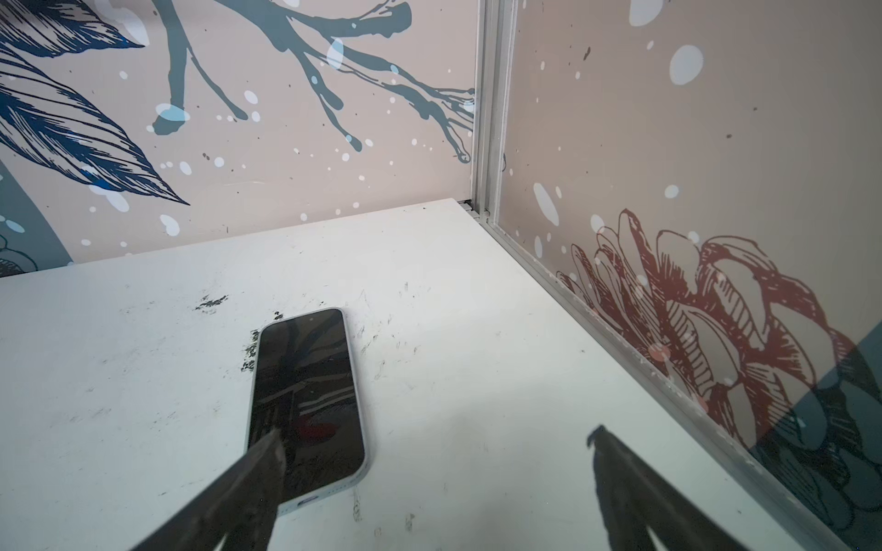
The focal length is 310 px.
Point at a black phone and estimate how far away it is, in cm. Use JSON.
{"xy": [304, 396], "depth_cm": 22.7}
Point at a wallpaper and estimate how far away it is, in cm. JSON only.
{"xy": [693, 169], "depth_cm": 23.1}
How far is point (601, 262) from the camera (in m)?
0.338
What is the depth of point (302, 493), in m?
0.179
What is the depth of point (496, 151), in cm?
48.9
